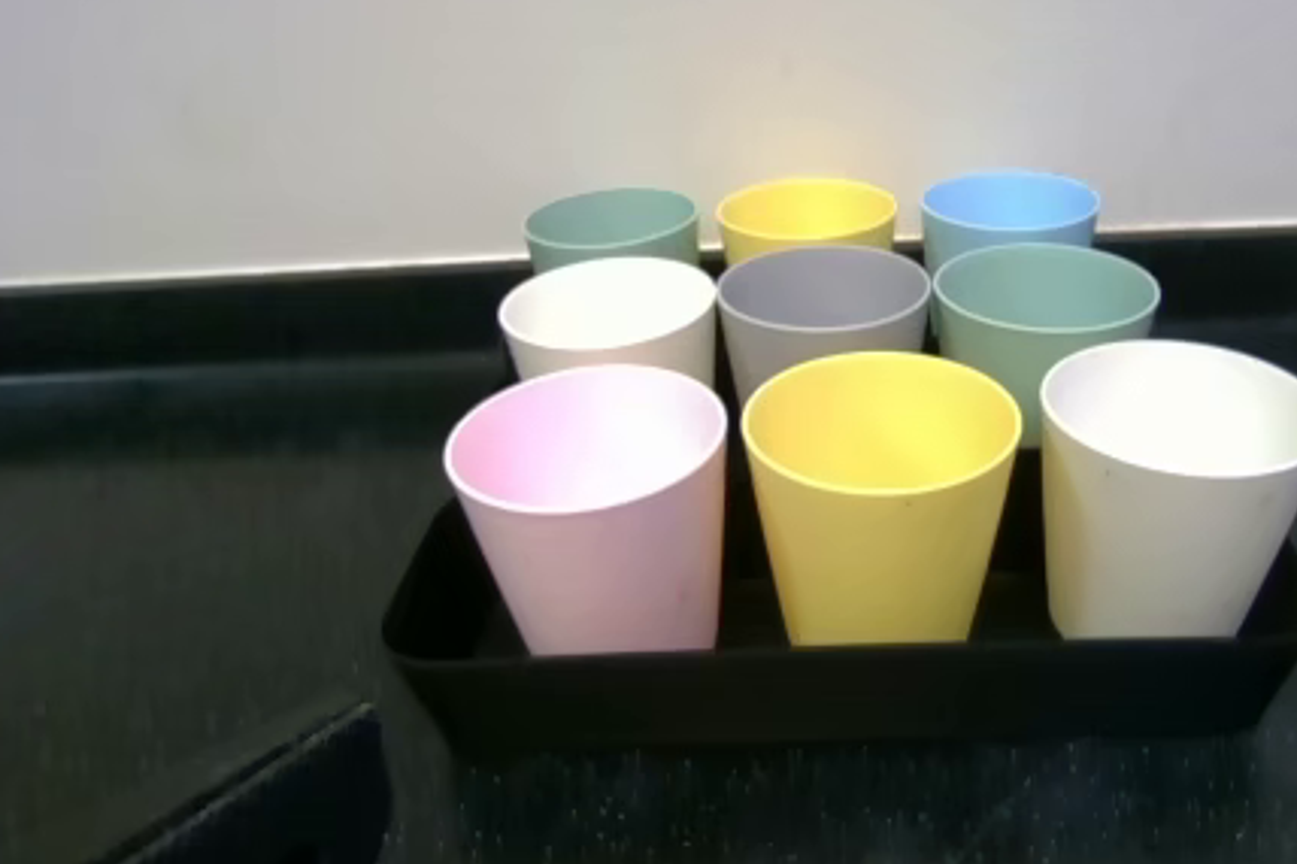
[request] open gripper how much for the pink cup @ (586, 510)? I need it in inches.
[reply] About 2.6 inches.
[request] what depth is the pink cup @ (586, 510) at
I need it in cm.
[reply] Somewhere near 23.8 centimetres.
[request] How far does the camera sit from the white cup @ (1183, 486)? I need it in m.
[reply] Somewhere near 0.238 metres.
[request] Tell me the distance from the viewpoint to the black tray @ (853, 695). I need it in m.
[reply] It's about 0.270 metres away.
